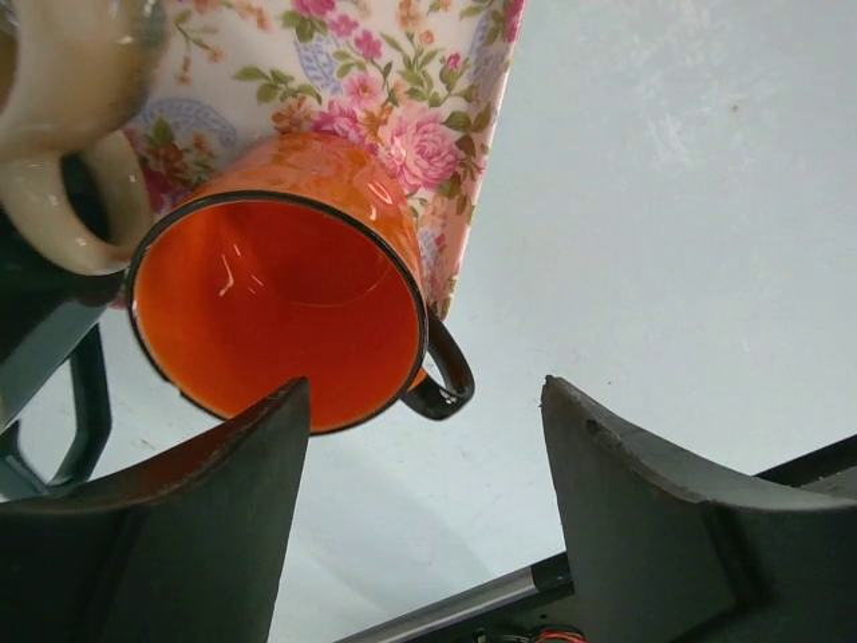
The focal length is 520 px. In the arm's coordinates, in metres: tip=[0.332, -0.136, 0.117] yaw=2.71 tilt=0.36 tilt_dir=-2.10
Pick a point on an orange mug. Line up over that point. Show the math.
Orange mug: pixel (277, 277)
Where the gripper would land: (425, 351)
Gap right in the picture ≈ -0.065 m
Gap up in the picture ≈ -0.008 m (measured in the arm's xy plane; from this camera angle, the point appears above the landing spot)
Picture right, in the arm's axes = (cos(yaw), sin(yaw)) = (cos(2.71), sin(2.71)) = (-0.908, 0.418)
Picture up, in the arm's axes = (-sin(yaw), cos(yaw)) = (-0.418, -0.908)
Move = gap right × picture right + gap up × picture up = -0.065 × (-0.908, 0.418) + (-0.008) × (-0.418, -0.908) = (0.062, -0.020) m
New position = tip + move = (0.332, -0.136) + (0.062, -0.020) = (0.394, -0.156) m
Distance to move = √(0.062² + (-0.020)²) = 0.065 m
Lined up already (within 0.02 m)? 0.065 ≥ 0.02, so no
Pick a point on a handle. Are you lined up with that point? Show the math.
Handle: pixel (433, 401)
Where the gripper would land: (425, 351)
Gap right in the picture ≈ 0.002 m
Gap up in the picture ≈ -0.029 m
Picture right, in the arm's axes = (cos(yaw), sin(yaw)) = (cos(2.71), sin(2.71)) = (-0.908, 0.418)
Picture up, in the arm's axes = (-sin(yaw), cos(yaw)) = (-0.418, -0.908)
Move = gap right × picture right + gap up × picture up = 0.002 × (-0.908, 0.418) + (-0.029) × (-0.418, -0.908) = (0.010, 0.027) m
New position = tip + move = (0.332, -0.136) + (0.010, 0.027) = (0.342, -0.109) m
Distance to move = √(0.010² + 0.027²) = 0.029 m
Lined up (within 0.02 m)? 0.029 ≥ 0.02, so no
